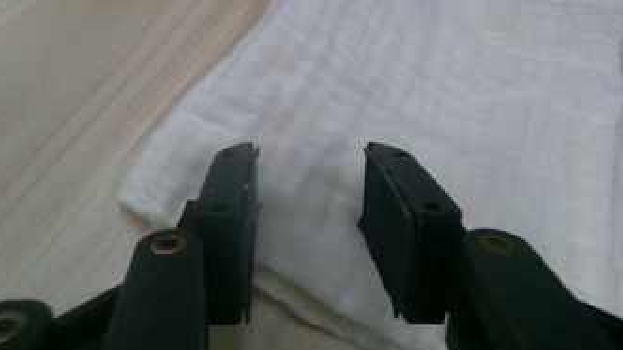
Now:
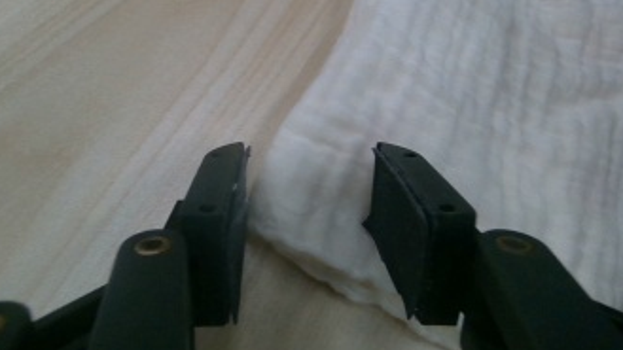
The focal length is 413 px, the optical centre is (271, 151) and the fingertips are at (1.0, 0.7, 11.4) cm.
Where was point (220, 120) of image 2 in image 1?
[137, 114]
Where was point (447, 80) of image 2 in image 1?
[358, 67]
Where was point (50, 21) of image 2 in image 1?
out of view
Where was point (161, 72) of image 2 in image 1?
[80, 67]
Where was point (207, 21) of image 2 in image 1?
[132, 18]
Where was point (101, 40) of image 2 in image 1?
[20, 36]
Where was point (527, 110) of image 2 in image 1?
[442, 98]
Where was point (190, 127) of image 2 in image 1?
[104, 121]
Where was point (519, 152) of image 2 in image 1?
[431, 140]
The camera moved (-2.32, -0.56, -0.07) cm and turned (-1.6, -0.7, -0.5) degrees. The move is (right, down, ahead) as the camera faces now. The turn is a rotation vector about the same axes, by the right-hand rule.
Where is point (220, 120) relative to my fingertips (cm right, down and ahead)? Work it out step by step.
Match in image 1: (137, 114)
Lens distortion: small
Corrected for the turn = (137, 114) rotated by (1.6, 0.7, 0.5) degrees = (143, 101)
Parallax in x = 143 - 220 = -77 px
Pixels from centre = 143 - 271 = -128 px
Depth = (focal length × move right - pixels from centre × move ahead) / parallax = (413 × (-2.32) - (-128) × (-0.07)) / (-77) = (-958.16 - 8.96) / (-77) = -967.12 / (-77) = 12.6 cm
Right of the camera = (x - centre x) × depth / focal length = (220 - 271) × 12.6 / 413 = -1.6 cm
Down from the camera = (y - centre y) × depth / focal length = (120 - 151) × 12.6 / 413 = -0.9 cm
From the fingertips = (right, down, depth) - fingertips = (-1.6, -0.9, 12.6) - (1.0, 0.7, 11.4) = (-2.6, -1.6, 1.2) cm
Would closing now pinch that exact spot? no
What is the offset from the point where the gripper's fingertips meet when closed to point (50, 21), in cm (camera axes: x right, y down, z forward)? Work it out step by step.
Match in image 1: out of view, so can't triangulate
Estimated depth ≈ 12.6 cm
Right of the camera = (x - centre x) × depth / focal length = (50 - 271) × 12.6 / 413 = -6.7 cm
Down from the camera = (y - centre y) × depth / focal length = (21 - 151) × 12.6 / 413 = -4.0 cm
From the fingertips = (right, down, depth) - fingertips = (-6.7, -4.0, 12.6) - (1.0, 0.7, 11.4) = (-7.7, -4.7, 1.2) cm
Would closing now pinch that exact spot? no
